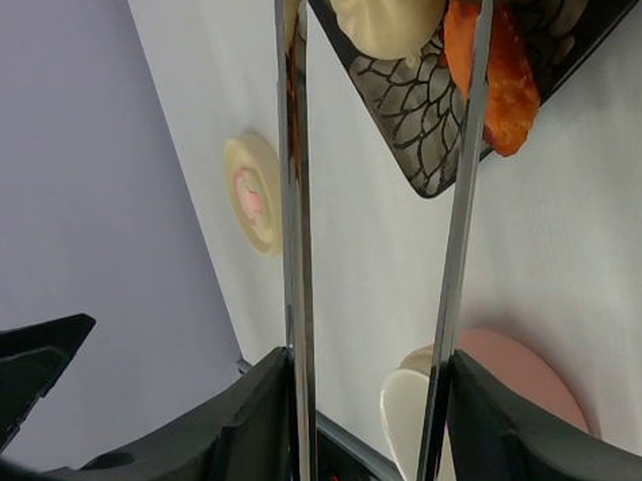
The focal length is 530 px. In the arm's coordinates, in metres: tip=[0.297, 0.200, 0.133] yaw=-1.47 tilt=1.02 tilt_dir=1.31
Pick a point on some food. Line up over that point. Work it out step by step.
Food: at (389, 27)
Spot straight below the gripper: (629, 244)
Offset right in the image ~ -0.103 m
Offset up in the image ~ 0.070 m
Image right, in the arm's axes = (cos(yaw), sin(yaw)) = (cos(-1.47), sin(-1.47)) = (0.101, -0.995)
Image up, in the arm's axes = (-sin(yaw), cos(yaw)) = (0.995, 0.101)
Move = offset right * image right + offset up * image up = -0.103 * (0.101, -0.995) + 0.070 * (0.995, 0.101) = (0.059, 0.110) m
New position = tip + move = (0.297, 0.200) + (0.059, 0.110) = (0.356, 0.310) m
Distance to move = sqrt(0.059**2 + 0.110**2) = 0.125 m
Lined up already (within 0.02 m)? 0.125 >= 0.02, so no
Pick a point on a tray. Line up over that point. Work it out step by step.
Tray: at (413, 102)
Spot straight below the gripper: (629, 244)
Offset right in the image ~ -0.116 m
Offset up in the image ~ 0.034 m
Image right, in the arm's axes = (cos(yaw), sin(yaw)) = (cos(-1.47), sin(-1.47)) = (0.101, -0.995)
Image up, in the arm's axes = (-sin(yaw), cos(yaw)) = (0.995, 0.101)
Move = offset right * image right + offset up * image up = -0.116 * (0.101, -0.995) + 0.034 * (0.995, 0.101) = (0.022, 0.119) m
New position = tip + move = (0.297, 0.200) + (0.022, 0.119) = (0.319, 0.319) m
Distance to move = sqrt(0.022**2 + 0.119**2) = 0.121 m
Lined up already (within 0.02 m)? 0.121 >= 0.02, so no
